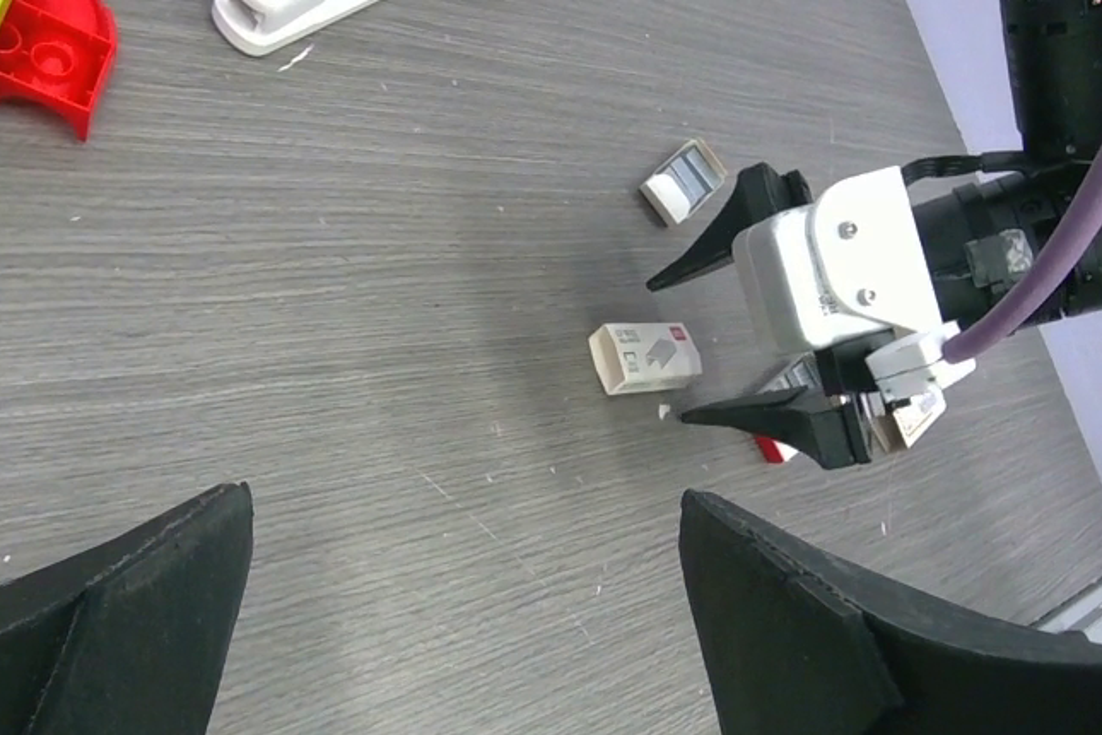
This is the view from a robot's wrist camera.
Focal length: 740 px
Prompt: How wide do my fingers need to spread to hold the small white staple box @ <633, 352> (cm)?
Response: 3.4 cm.

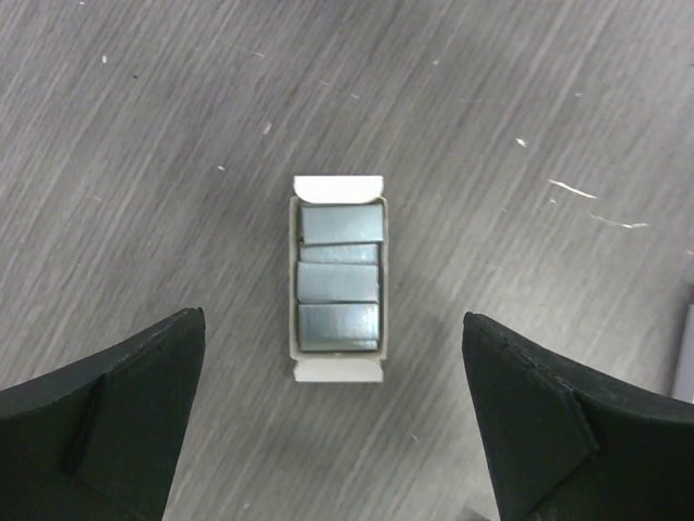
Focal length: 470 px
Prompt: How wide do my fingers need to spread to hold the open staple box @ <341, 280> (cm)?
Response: 3.2 cm.

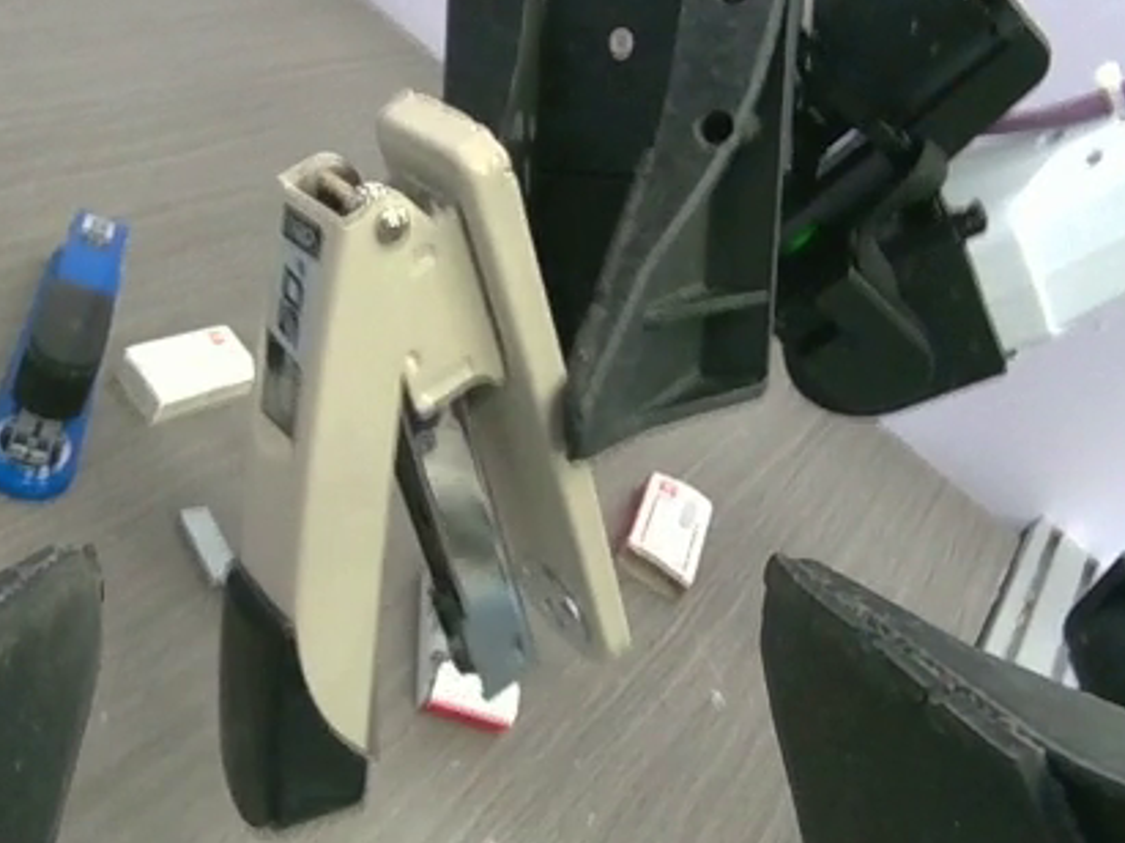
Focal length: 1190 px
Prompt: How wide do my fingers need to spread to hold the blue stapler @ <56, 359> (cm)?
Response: 3.1 cm.

